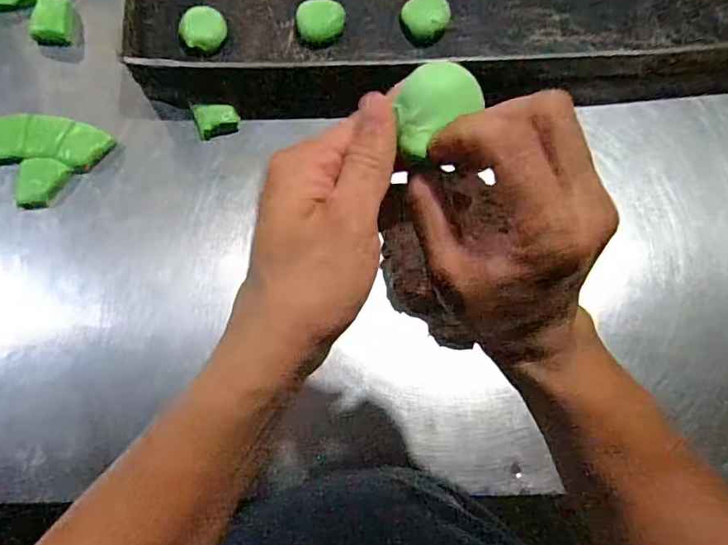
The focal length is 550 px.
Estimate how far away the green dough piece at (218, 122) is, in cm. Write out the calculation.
Edge pixels: (193, 122), (241, 122)
Actual size ~ 5.2 cm
Size in pixels = 241 - 193 = 48 px
Depth = focal length * actual size / size in pixels = 550 * 5.2 / 48 = 59.6 cm
